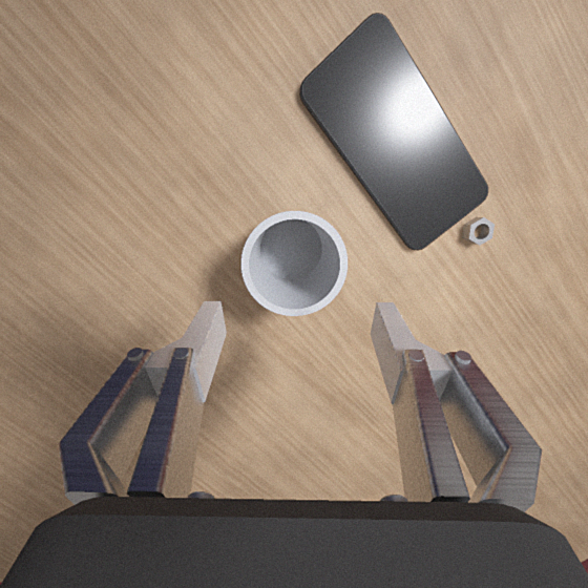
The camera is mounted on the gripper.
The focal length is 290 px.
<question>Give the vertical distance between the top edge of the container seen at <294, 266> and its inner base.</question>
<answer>7 cm</answer>
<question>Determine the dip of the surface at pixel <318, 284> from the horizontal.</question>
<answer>89 degrees</answer>
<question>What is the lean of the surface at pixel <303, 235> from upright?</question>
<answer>90 degrees</answer>
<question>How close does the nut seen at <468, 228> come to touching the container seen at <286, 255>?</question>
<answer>11 cm</answer>
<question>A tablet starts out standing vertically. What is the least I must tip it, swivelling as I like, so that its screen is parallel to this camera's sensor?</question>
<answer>73 degrees</answer>
